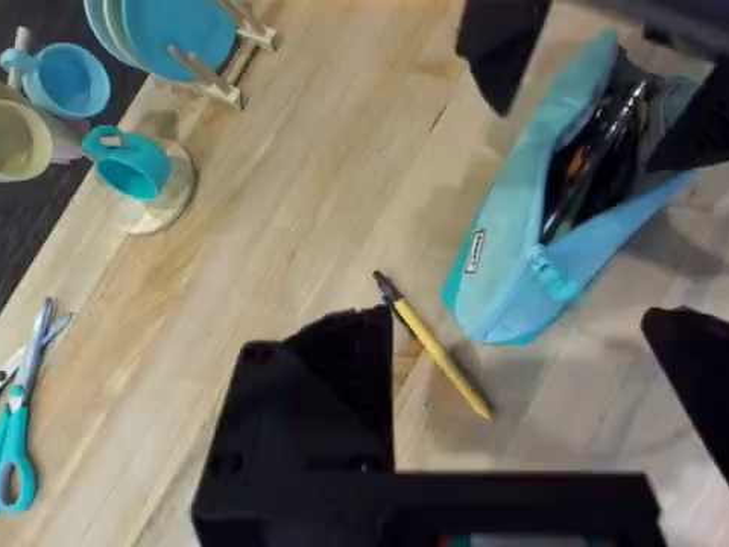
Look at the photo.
> Let me know the depth of the surface at (111, 190).
Options: 15 in | 23 in
23 in
> Let me know the depth of the surface at (424, 35).
Options: 20 in | 13 in
20 in
> Let me know the depth of the yellow pen at (441, 354).
Options: 28 in | 17 in
17 in
> Let me know the depth of the surface at (12, 119).
Options: 16 in | 8 in
16 in
